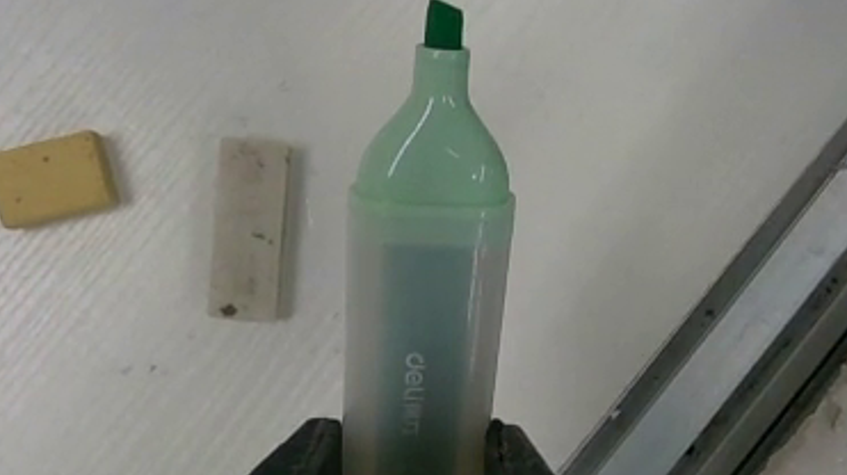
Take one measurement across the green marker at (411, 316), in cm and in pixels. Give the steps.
Actual size ≈ 2.3 cm
Opposite edges: (349, 314), (502, 319)
Size in the image = sqrt((502 - 349)^2 + (319 - 314)^2) = 153 px
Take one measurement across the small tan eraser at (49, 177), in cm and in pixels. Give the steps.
Actual size ≈ 2.2 cm
Opposite edges: (41, 143), (59, 219)
Size in the image = sqrt((59 - 41)^2 + (219 - 143)^2) = 78 px
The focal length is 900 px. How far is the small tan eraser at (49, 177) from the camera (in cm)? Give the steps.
Depth = focal length * actual size / size in the image = 900 * 2.2 / 78 = 25.4 cm
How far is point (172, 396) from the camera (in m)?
0.277
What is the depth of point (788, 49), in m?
0.287
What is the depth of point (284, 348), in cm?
27.9
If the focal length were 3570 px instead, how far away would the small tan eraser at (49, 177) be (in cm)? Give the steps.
Depth = focal length * actual size / size in the image = 3570 * 2.2 / 78 = 100.7 cm
